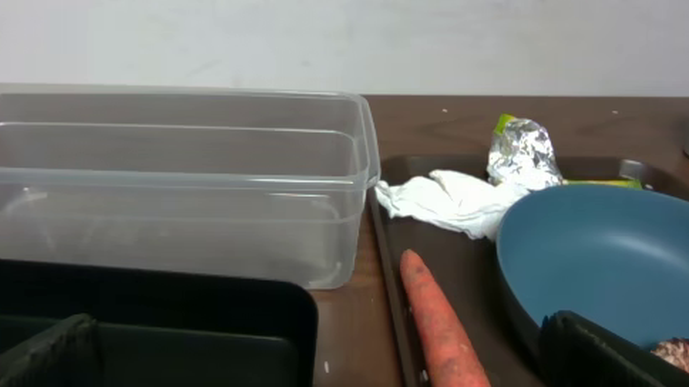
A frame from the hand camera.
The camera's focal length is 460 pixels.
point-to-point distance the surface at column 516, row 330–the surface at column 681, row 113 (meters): 0.518
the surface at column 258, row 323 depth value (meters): 0.283
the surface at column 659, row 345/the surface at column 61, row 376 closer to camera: surface at column 61, row 376
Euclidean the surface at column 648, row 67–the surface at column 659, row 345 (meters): 0.499
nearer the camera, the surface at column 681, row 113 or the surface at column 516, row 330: surface at column 516, row 330
